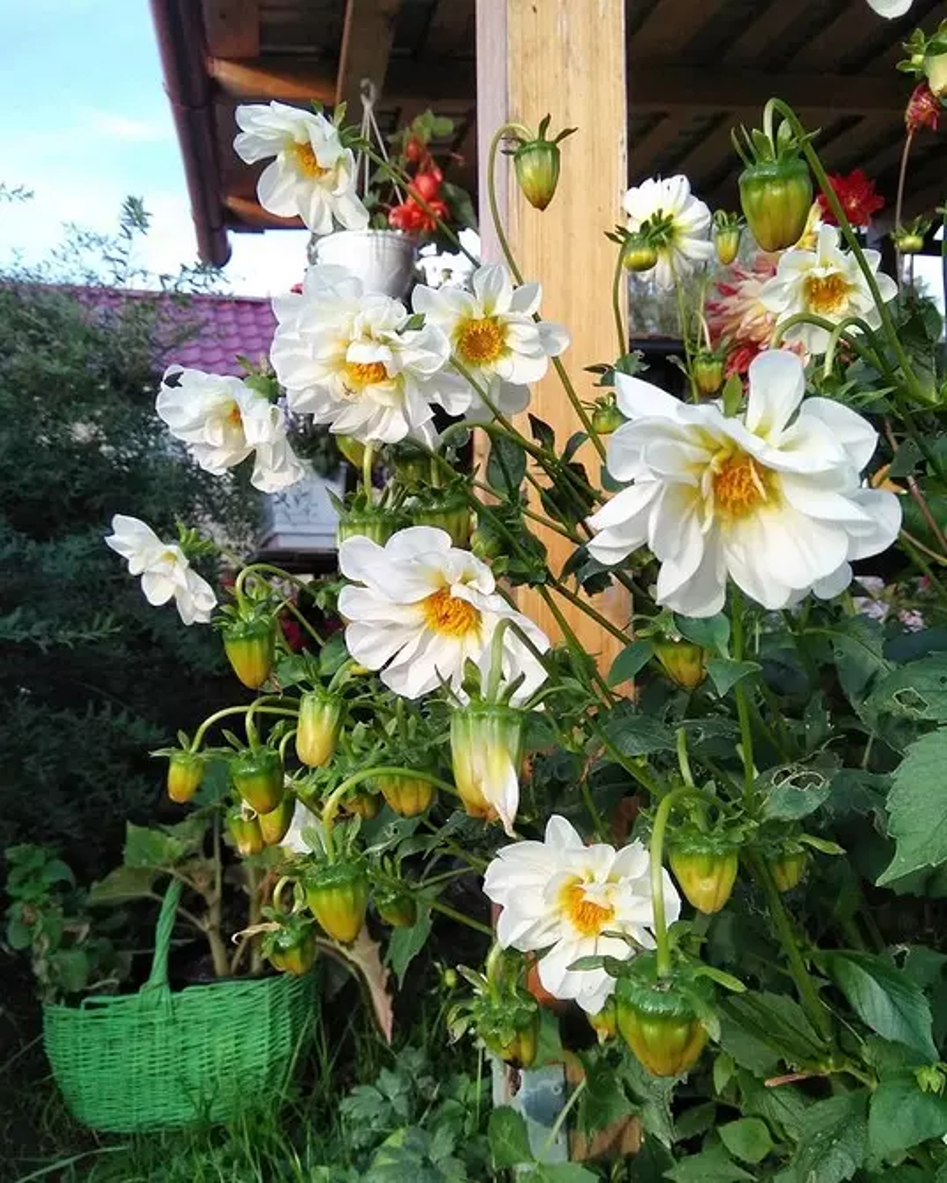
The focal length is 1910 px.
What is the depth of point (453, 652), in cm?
199.9
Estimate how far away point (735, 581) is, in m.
1.770
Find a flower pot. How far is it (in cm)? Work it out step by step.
Position in the image: (373, 258)
Edges: (317, 242), (414, 271)
Size in the image = sqrt((414 - 317)^2 + (271 - 242)^2) = 101 px
Real size: about 18.0 cm
Distance from the camera = focal length * real size / size in the image = 1910 * 18.0 / 101 = 340.4 cm
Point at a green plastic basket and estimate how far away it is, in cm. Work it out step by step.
Position in the image: (177, 1046)
Edges: (53, 1070), (308, 1017)
Size in the image = sqrt((308 - 53)^2 + (1070 - 1017)^2) = 260 px
Real size: about 41.2 cm
Distance from the camera = focal length * real size / size in the image = 1910 * 41.2 / 260 = 302.7 cm
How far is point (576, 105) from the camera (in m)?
2.450
